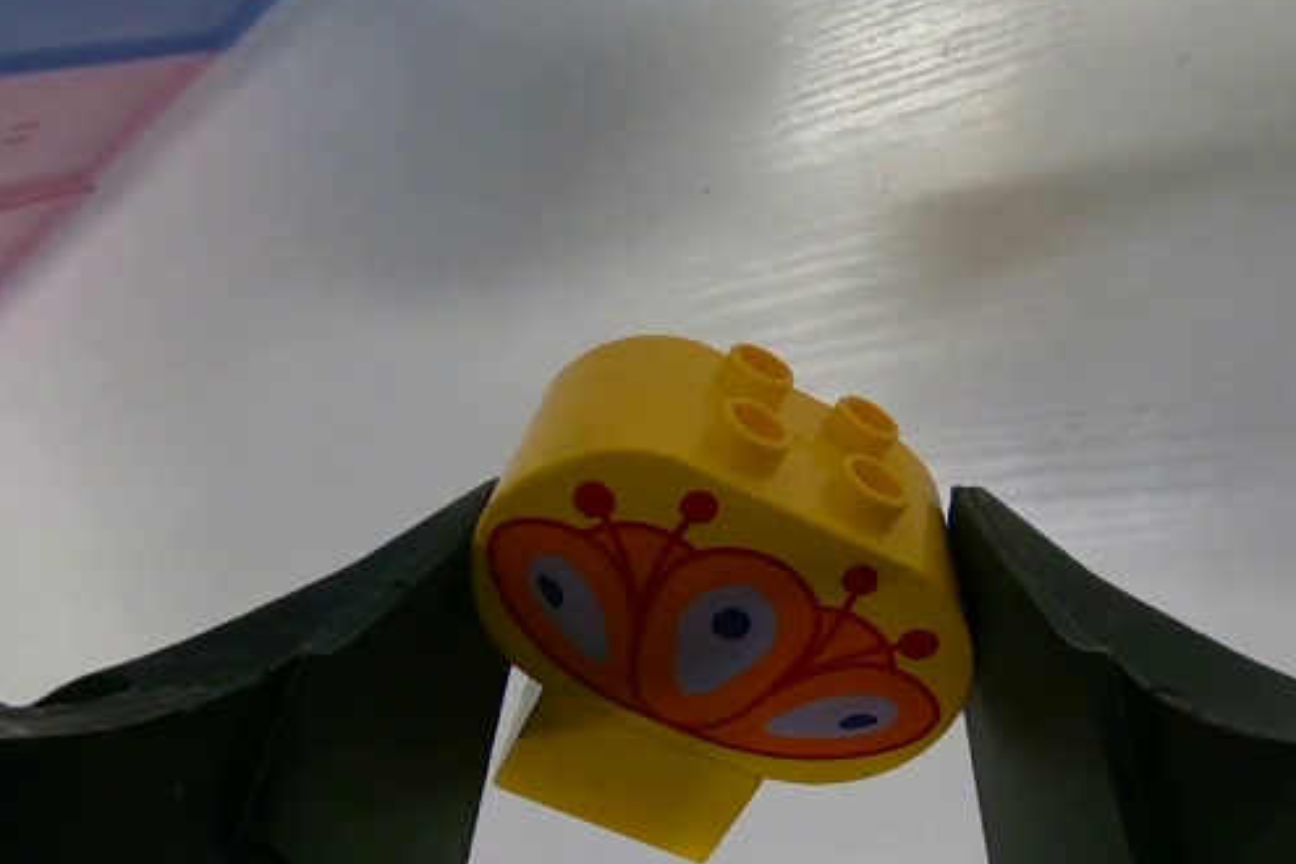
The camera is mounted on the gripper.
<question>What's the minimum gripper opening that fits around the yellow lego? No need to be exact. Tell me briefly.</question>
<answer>Approximately 2 in.</answer>
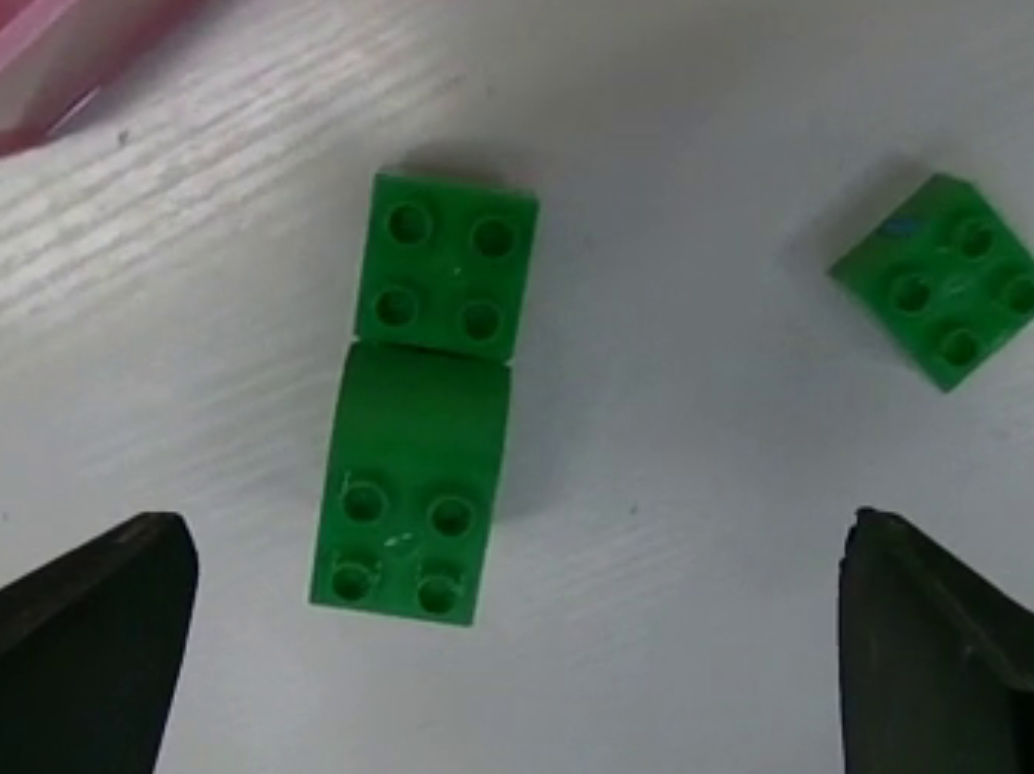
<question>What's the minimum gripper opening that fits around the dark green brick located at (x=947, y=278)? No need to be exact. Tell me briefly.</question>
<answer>Approximately 1 in.</answer>
